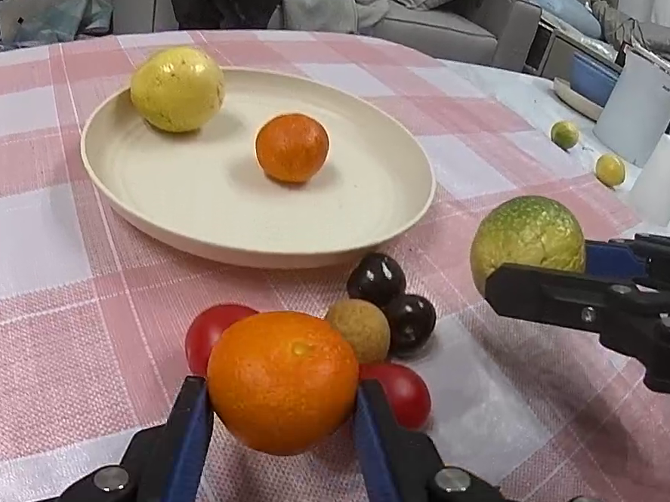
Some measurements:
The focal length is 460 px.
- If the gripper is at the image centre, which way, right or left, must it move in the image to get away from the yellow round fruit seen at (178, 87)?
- right
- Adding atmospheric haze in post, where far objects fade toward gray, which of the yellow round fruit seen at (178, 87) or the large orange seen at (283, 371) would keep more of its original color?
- the large orange
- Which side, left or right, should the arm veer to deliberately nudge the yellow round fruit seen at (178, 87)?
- left
